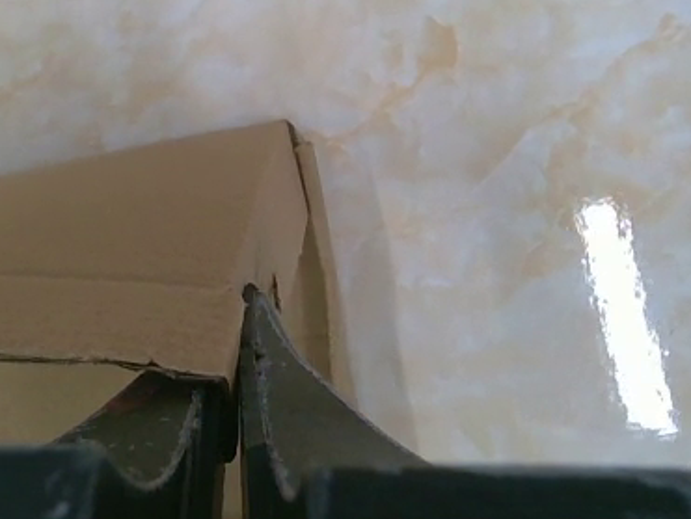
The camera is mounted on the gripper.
Compute the depth of the surface at x=90, y=350 in camera coordinates. Use a full sentence.

From where the picture was taken, the surface at x=90, y=350 is about 10.3 cm away.

I want to know how far the surface at x=202, y=408 is from the camera. Use a full sentence.

From the viewpoint of this photo, the surface at x=202, y=408 is 8.9 cm away.

Next: the surface at x=604, y=400 or the surface at x=230, y=408, which is closer to the camera? Use a full sentence.

The nearer to the camera, of the surface at x=604, y=400 and the surface at x=230, y=408, is the surface at x=230, y=408.

what is distance of the surface at x=572, y=108 to the camera
Use a full sentence.

The surface at x=572, y=108 lies at roughly 26.4 cm from the camera.

The surface at x=663, y=186 is how far from the surface at x=230, y=408? Use a full sentence.

The distance of the surface at x=230, y=408 from the surface at x=663, y=186 is about 21.7 cm.

what is distance between the surface at x=604, y=400 and the surface at x=572, y=108
Use a full sentence.

The actual distance between the surface at x=604, y=400 and the surface at x=572, y=108 is close to 10.1 cm.

What's the camera depth reading for the surface at x=663, y=186? Use a full sentence.

Looking through the camera, the surface at x=663, y=186 is about 26.3 cm away.

How far does the camera sit from the surface at x=682, y=294? Use a full sentence.

The range from the camera to the surface at x=682, y=294 is 26.3 cm.

